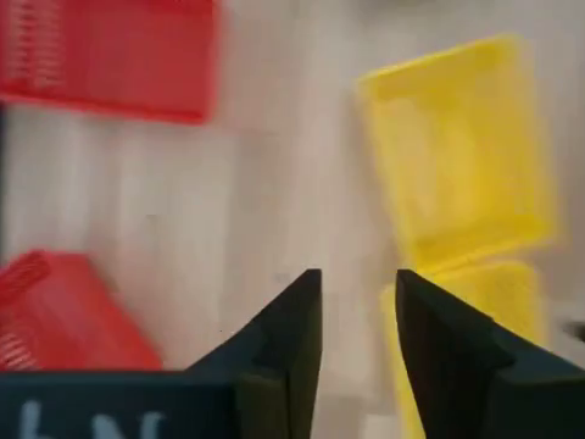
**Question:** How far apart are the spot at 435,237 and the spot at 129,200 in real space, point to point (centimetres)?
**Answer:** 25.8 cm

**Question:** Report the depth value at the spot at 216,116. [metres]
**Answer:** 0.329 m

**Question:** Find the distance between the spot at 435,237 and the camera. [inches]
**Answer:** 13.2 in

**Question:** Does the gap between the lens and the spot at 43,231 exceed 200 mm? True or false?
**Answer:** true

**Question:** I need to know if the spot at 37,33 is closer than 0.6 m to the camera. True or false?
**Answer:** true

